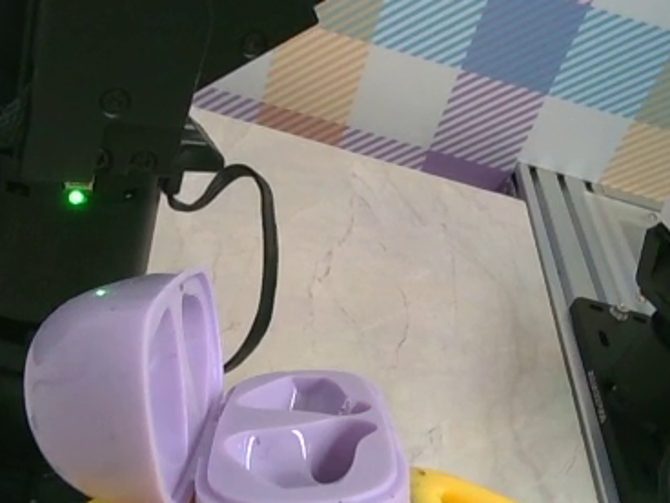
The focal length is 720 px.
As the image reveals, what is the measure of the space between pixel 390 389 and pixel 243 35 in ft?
1.011

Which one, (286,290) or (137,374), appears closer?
(137,374)

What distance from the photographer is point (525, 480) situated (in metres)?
0.404

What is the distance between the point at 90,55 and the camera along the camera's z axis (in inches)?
5.34

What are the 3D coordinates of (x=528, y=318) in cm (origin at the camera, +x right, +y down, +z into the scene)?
(14.0, 4.8, 52.6)

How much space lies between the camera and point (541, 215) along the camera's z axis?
654 mm

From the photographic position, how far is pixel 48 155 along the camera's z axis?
0.148 meters

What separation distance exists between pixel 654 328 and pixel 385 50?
1.200ft

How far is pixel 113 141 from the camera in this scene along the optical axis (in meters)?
0.152

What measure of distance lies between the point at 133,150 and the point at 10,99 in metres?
0.031

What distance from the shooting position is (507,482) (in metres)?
0.400

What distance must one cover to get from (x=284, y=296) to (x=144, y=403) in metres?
0.405

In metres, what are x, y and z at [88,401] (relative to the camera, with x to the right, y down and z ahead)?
(-0.024, 0.014, 0.067)

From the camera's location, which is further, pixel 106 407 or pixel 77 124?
pixel 77 124

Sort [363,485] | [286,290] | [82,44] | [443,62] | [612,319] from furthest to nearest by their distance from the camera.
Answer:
[443,62]
[612,319]
[286,290]
[82,44]
[363,485]

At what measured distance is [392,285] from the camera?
0.513 metres

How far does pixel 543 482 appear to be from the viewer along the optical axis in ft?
1.336

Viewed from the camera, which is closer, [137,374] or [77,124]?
[137,374]

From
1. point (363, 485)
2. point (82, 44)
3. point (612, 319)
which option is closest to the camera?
point (363, 485)

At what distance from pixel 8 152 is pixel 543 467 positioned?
1.151ft

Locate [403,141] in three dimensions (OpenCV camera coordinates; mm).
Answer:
(69, -112, 727)

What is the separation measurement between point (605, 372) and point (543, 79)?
313mm

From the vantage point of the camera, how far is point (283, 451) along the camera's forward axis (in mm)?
73
